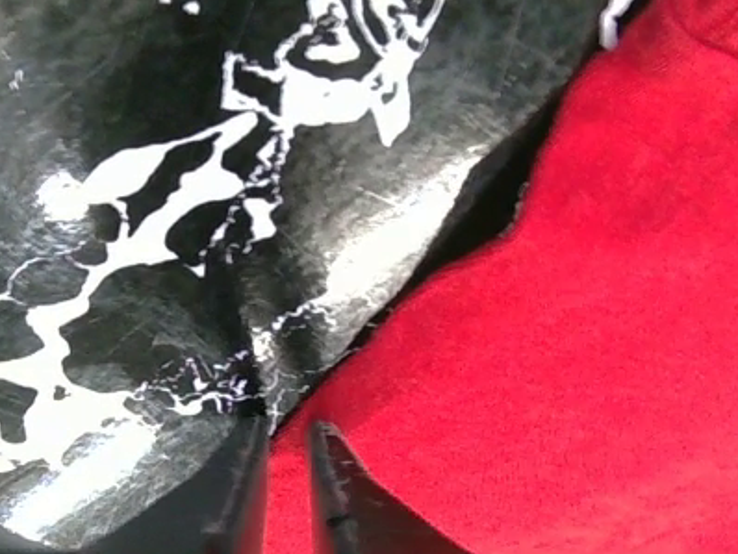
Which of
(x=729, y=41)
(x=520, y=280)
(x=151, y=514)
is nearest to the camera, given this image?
(x=151, y=514)

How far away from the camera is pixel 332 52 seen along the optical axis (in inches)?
4.18

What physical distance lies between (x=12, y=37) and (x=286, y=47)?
37mm

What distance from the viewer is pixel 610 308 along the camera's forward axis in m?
0.137

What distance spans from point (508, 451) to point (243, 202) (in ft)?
0.261

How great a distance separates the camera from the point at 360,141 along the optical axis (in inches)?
4.53

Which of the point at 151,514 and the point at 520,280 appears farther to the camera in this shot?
the point at 520,280

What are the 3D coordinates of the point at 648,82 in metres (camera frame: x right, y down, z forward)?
(0.041, -0.029, 0.115)

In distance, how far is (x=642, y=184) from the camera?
0.123 metres

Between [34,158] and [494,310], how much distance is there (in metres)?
0.081

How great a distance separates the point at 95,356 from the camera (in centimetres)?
12.7

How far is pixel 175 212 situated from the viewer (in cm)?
11.4

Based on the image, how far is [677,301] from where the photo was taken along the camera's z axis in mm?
138

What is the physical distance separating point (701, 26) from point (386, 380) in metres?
0.076

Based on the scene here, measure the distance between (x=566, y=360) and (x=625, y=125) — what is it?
4.6 cm

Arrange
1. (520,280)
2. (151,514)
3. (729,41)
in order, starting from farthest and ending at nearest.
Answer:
(520,280) > (729,41) > (151,514)

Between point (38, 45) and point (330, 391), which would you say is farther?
point (330, 391)

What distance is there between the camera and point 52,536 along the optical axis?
15.3cm

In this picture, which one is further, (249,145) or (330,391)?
(330,391)

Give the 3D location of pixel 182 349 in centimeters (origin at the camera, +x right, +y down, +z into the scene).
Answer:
(-3.4, 1.3, 13.0)

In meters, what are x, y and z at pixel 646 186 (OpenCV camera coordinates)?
(0.044, -0.014, 0.124)

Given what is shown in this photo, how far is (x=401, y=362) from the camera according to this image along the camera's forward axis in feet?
0.454

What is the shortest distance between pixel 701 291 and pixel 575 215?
32mm
